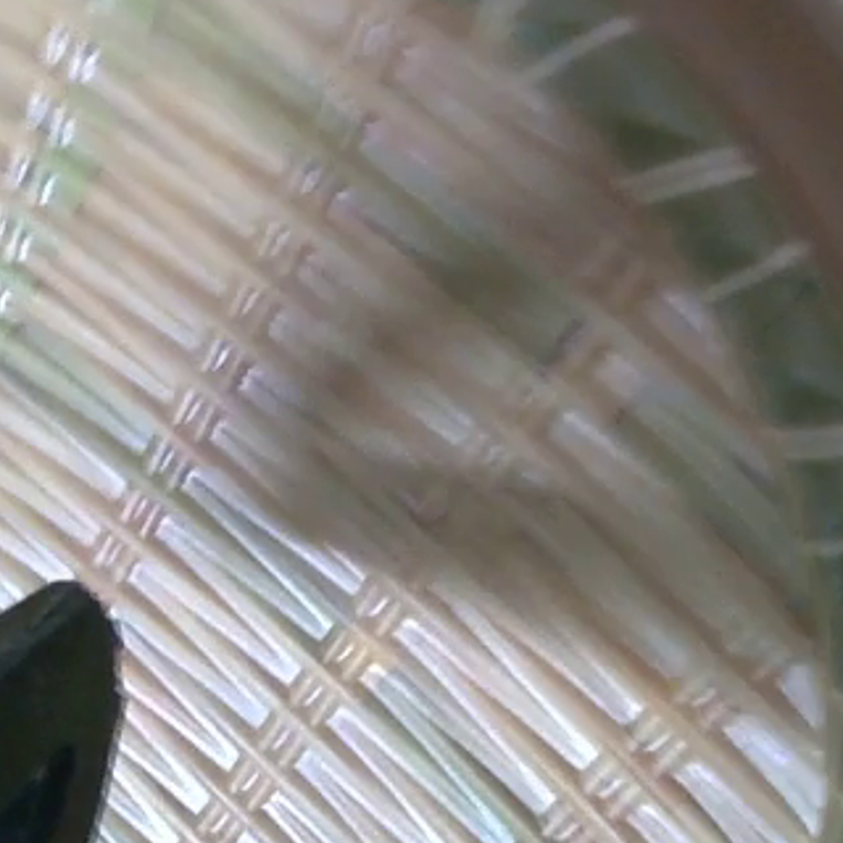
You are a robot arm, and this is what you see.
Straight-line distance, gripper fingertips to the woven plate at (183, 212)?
around 0.052 m
